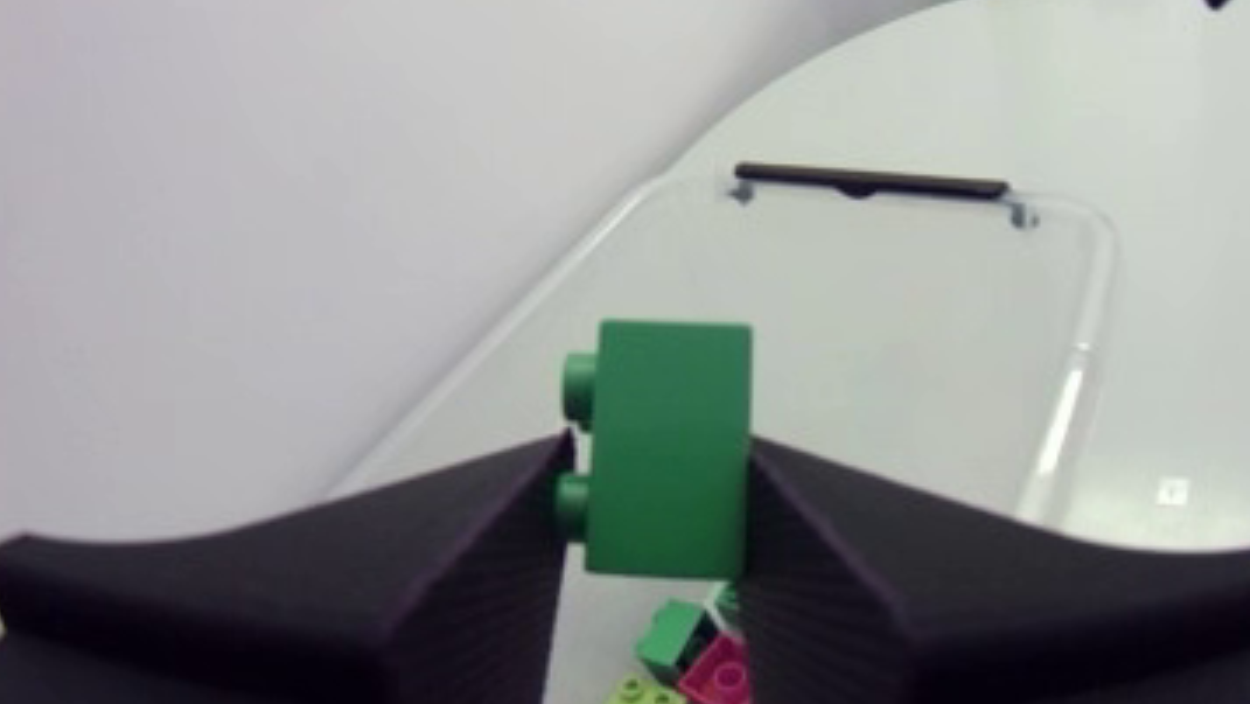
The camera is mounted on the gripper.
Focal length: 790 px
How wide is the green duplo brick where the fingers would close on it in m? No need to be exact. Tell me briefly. The width of the green duplo brick is 0.02 metres.
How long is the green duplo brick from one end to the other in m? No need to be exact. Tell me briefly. Tip to tip, the green duplo brick measures about 0.03 metres.
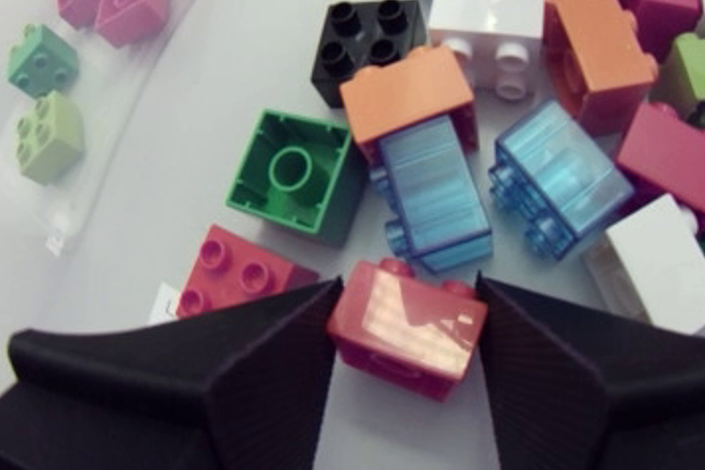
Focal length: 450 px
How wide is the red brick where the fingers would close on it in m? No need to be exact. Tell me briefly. The width of the red brick is 0.03 metres.
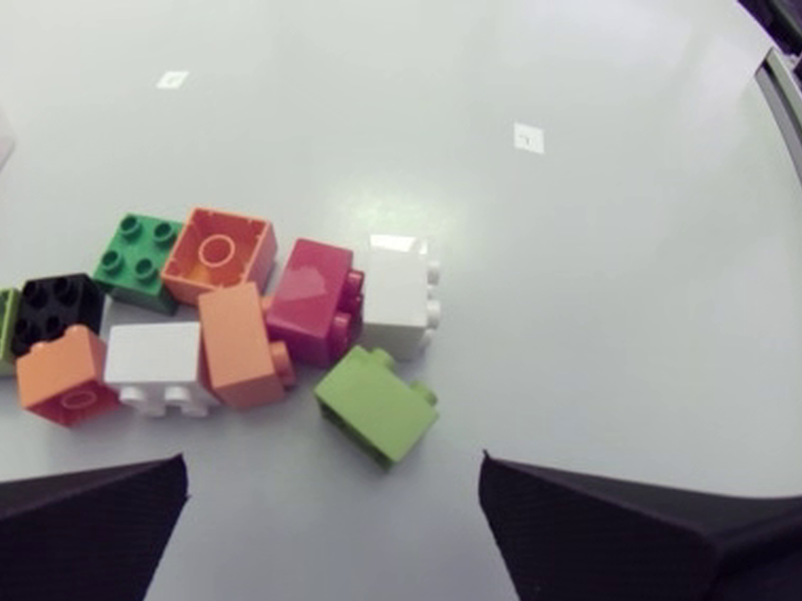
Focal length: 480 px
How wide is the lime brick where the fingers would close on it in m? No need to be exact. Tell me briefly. The width of the lime brick is 0.02 metres.
